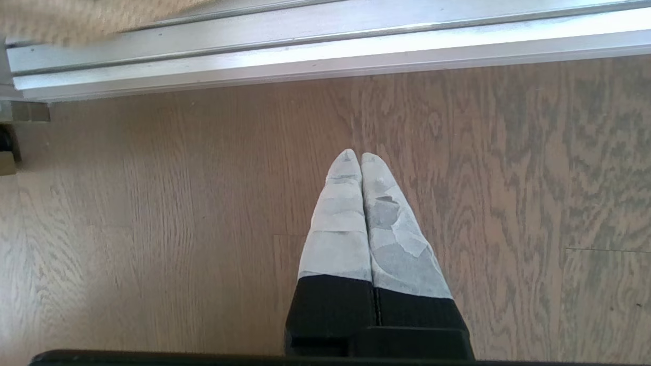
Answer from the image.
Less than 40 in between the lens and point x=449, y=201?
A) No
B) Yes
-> B
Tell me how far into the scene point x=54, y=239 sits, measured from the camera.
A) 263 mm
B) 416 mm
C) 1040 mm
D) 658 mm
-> D
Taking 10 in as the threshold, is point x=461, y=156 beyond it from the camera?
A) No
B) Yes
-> B
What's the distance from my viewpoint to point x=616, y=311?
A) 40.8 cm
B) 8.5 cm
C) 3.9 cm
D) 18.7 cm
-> A
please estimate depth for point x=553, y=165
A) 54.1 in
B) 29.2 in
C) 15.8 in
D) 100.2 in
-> C
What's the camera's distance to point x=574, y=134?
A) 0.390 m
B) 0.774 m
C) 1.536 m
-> A
